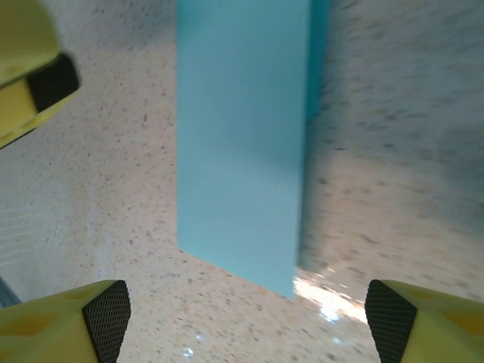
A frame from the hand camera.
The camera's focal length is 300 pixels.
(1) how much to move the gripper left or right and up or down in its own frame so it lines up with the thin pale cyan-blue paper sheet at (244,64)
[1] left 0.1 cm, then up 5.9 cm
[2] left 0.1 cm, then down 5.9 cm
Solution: 1
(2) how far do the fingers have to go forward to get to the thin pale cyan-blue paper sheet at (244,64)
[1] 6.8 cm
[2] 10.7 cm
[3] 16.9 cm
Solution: 2
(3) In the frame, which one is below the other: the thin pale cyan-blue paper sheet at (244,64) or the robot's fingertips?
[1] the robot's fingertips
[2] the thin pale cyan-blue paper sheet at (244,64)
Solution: 1
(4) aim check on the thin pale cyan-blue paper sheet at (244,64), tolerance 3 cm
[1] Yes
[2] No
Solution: 2
